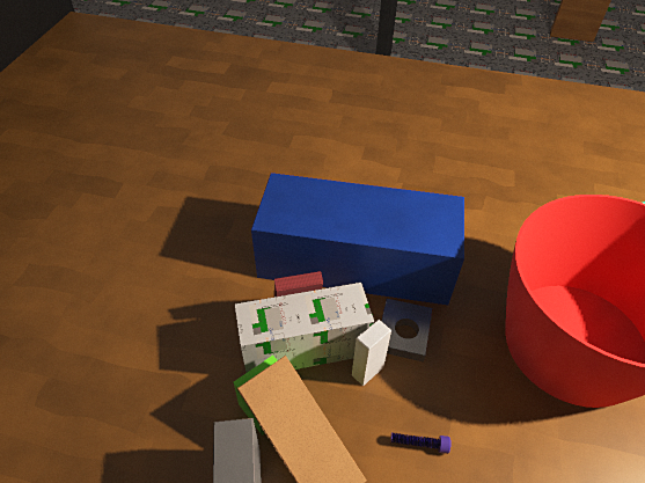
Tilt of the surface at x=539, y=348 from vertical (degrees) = 12
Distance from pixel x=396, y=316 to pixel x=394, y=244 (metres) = 0.082
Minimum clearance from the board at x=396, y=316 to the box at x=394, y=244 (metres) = 0.011
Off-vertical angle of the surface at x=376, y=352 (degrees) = 0
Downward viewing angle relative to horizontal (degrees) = 48
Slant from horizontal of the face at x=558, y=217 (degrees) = 81
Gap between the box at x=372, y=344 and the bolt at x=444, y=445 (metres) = 0.056
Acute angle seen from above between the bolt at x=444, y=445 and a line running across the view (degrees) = 7
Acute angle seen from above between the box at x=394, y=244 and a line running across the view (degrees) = 9
